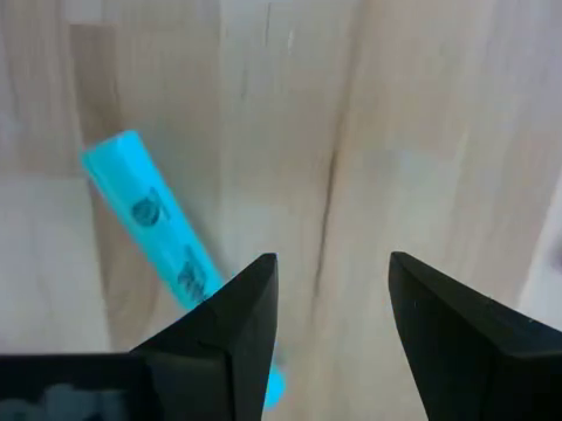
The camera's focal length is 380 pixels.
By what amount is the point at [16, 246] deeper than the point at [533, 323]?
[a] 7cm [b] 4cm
a

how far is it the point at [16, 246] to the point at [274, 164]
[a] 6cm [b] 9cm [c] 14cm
b

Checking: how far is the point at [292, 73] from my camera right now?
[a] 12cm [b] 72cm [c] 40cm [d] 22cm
a

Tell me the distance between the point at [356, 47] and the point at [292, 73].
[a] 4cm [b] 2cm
b

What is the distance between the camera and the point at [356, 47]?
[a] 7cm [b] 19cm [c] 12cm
c

